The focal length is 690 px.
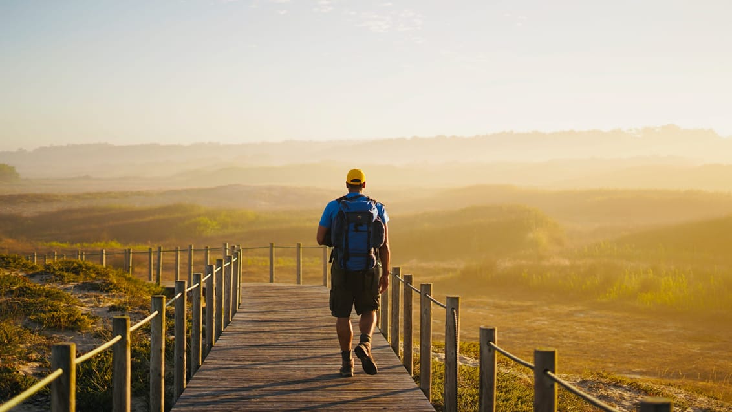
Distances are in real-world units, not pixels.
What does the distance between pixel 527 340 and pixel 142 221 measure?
43709 mm

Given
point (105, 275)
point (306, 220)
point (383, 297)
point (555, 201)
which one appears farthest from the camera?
point (555, 201)

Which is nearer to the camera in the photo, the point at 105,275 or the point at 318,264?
the point at 105,275

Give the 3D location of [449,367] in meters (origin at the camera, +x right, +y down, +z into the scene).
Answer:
(0.84, 1.61, 6.90)

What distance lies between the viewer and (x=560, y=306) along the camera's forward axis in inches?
929

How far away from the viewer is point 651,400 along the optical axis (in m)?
3.19

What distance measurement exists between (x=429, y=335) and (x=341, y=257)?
1.41 m

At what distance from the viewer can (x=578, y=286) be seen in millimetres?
26141

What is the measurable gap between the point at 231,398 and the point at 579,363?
1053 cm

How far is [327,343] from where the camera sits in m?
9.77

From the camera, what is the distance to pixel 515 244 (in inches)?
1590

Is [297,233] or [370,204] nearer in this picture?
[370,204]

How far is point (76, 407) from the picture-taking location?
8.29 m

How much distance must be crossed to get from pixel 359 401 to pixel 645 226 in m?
42.7

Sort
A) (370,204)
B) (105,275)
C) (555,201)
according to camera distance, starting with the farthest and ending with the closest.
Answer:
(555,201) > (105,275) > (370,204)

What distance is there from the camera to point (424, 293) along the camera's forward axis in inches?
313

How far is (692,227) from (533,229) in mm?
9006

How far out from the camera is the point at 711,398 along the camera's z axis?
38.3 ft

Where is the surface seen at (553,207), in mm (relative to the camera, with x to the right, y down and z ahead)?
(19048, 197, 70125)

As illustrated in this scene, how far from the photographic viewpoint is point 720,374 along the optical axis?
14461 mm

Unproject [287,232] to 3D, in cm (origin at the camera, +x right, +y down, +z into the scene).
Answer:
(-559, 189, 4906)

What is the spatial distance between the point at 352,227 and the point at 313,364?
213cm

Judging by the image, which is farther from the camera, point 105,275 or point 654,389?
point 105,275
